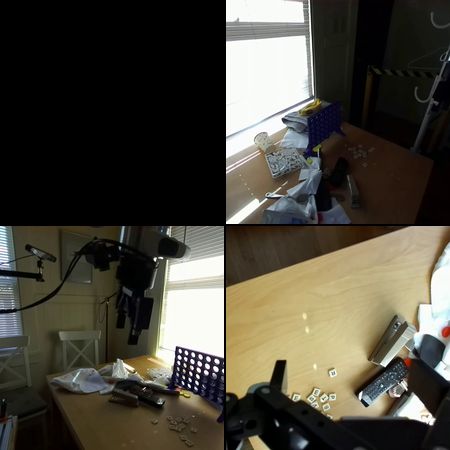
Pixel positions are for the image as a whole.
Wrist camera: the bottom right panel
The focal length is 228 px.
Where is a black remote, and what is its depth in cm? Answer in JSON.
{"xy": [382, 381], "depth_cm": 61.2}
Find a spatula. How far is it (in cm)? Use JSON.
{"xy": [432, 351], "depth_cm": 67.0}
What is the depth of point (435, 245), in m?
0.571
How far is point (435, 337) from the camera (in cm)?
66.9
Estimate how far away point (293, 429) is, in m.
0.088
